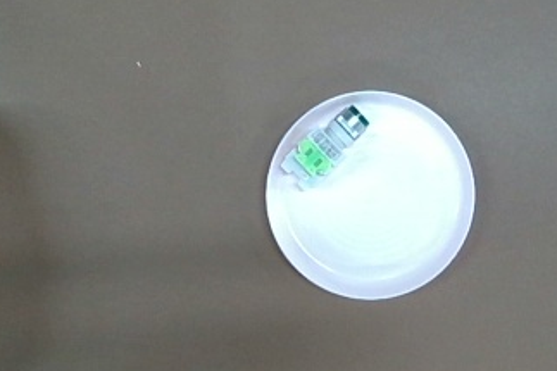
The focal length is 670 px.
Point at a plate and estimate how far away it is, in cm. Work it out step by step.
Position in the image: (383, 226)
Endpoints: (266, 195), (475, 195)
Size in the image = 475 − 266 = 209 px
Physical size ≈ 18.6 cm
Distance = focal length × physical size / size in the image = 670 × 18.6 / 209 = 59.6 cm
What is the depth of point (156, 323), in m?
0.622
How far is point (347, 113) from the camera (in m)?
0.576
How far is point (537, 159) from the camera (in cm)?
60.4
